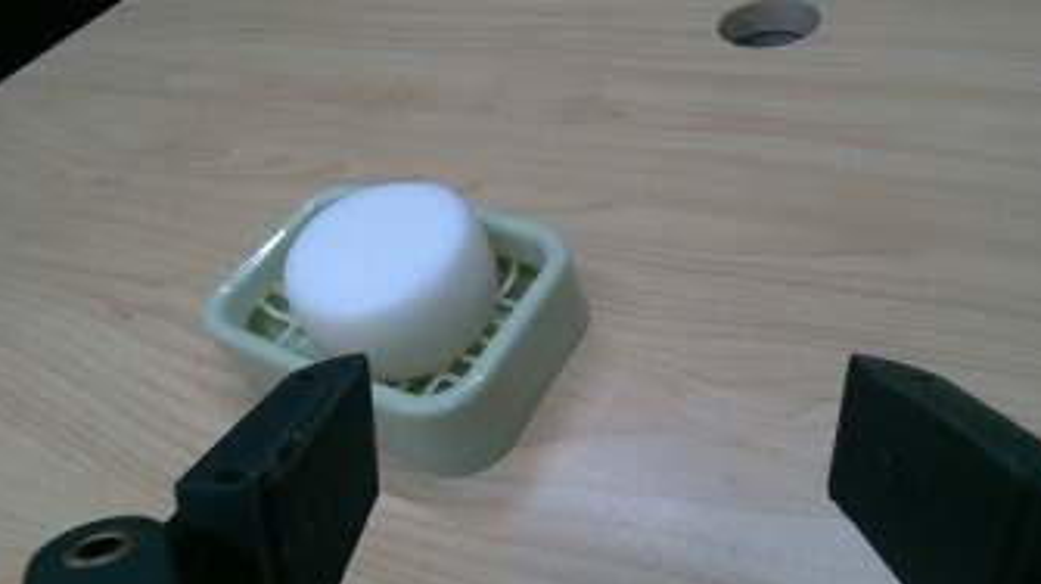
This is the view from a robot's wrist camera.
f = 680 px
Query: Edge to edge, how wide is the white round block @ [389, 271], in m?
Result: Approx. 0.063 metres
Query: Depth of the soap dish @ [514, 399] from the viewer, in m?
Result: Approx. 0.210 metres
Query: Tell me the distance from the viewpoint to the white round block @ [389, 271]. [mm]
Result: Approx. 200 millimetres
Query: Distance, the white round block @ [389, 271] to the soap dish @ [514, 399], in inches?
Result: Approx. 2.1 inches
